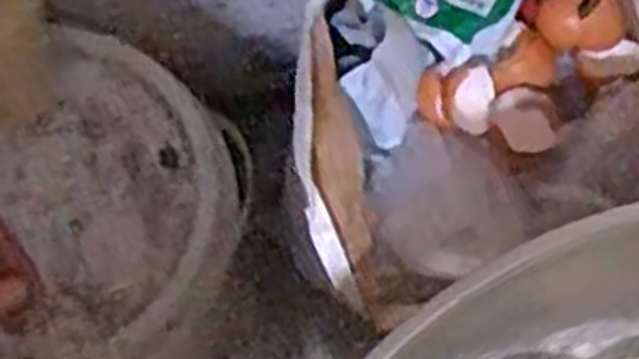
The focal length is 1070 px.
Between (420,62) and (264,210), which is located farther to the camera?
(264,210)

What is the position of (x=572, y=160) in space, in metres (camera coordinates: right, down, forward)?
(0.147, -0.011, 0.614)

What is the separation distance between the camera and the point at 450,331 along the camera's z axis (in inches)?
25.70

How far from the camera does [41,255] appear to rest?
0.891 meters

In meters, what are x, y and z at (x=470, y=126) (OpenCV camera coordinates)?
(0.090, -0.032, 0.641)

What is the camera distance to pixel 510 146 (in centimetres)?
63.9

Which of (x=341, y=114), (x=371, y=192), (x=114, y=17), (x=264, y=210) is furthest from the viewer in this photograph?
(x=114, y=17)

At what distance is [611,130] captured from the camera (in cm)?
60.6

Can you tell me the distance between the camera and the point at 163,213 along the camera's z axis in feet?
2.887

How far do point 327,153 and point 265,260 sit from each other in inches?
11.99

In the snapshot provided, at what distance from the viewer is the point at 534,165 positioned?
625 millimetres

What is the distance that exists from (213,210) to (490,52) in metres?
0.297

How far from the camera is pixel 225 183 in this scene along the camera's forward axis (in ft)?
2.872

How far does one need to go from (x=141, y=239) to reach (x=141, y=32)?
0.221 metres

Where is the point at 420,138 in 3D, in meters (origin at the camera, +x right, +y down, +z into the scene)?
(0.060, -0.025, 0.640)

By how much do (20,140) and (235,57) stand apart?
0.253 meters

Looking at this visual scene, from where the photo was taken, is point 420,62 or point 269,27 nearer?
point 420,62

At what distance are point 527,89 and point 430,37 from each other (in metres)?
0.069

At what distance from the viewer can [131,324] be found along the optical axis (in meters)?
0.871

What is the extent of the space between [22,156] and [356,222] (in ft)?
1.399

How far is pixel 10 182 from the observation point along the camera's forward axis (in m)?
0.903

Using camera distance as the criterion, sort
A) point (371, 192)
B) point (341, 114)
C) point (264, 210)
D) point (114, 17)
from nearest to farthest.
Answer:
point (341, 114), point (371, 192), point (264, 210), point (114, 17)

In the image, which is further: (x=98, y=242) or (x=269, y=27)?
(x=269, y=27)
